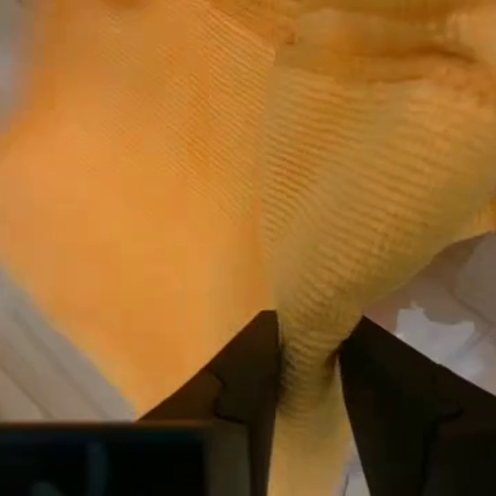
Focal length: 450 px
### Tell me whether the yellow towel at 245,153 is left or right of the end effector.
Going by the photo, left.

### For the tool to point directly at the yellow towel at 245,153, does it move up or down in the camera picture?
Up, as the camera sees it.

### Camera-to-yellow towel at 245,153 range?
It's about 16.1 centimetres away.

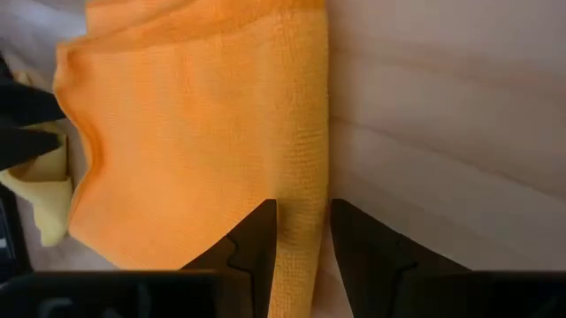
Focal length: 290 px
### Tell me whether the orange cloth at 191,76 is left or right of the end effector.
Going by the photo, left.

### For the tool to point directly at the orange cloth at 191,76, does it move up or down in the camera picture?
Up, as the camera sees it.

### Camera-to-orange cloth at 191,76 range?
It's about 13.6 centimetres away.

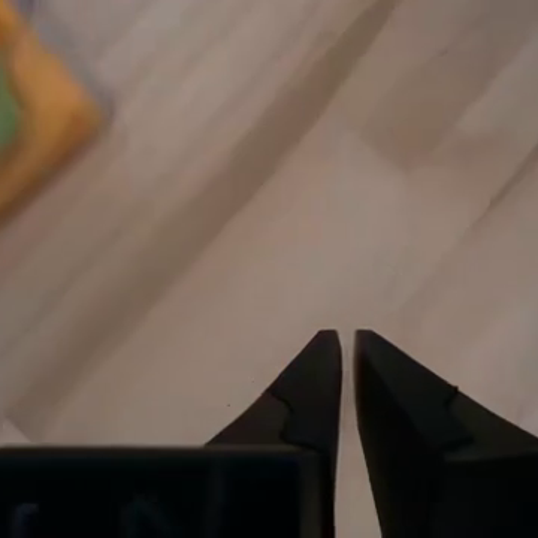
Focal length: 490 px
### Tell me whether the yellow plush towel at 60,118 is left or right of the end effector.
Going by the photo, left.

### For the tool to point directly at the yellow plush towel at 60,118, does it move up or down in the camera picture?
Up, as the camera sees it.

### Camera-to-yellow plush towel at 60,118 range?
It's about 28.2 centimetres away.

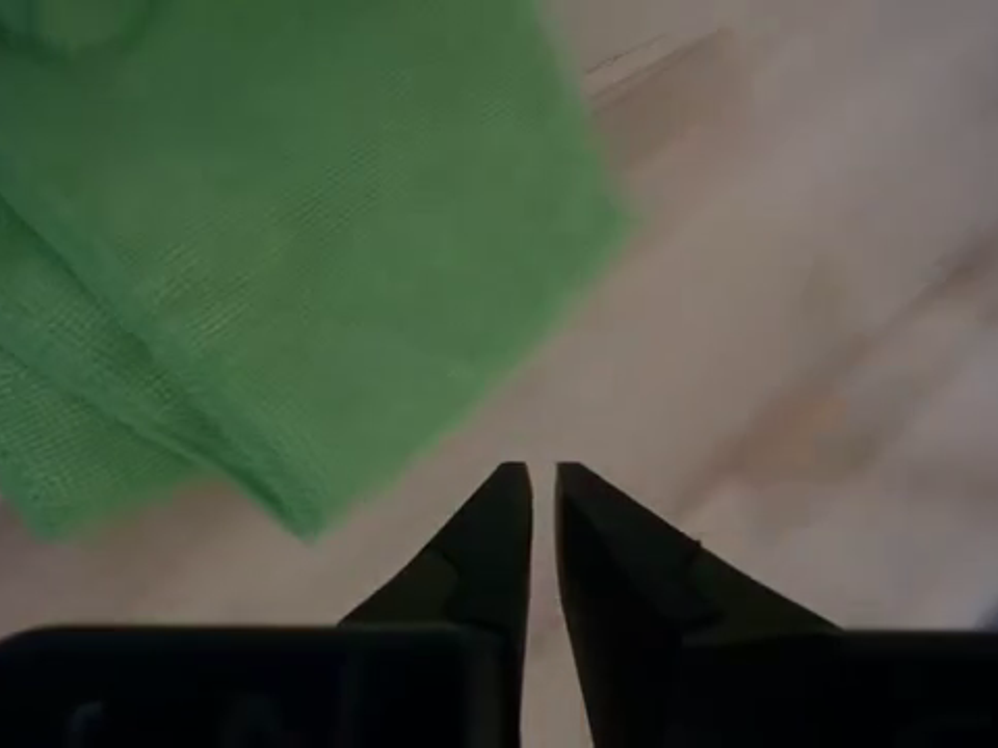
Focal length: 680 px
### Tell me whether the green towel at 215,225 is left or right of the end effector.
Going by the photo, left.

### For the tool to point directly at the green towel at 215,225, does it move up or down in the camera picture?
Up, as the camera sees it.

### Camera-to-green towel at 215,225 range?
It's about 15.5 centimetres away.

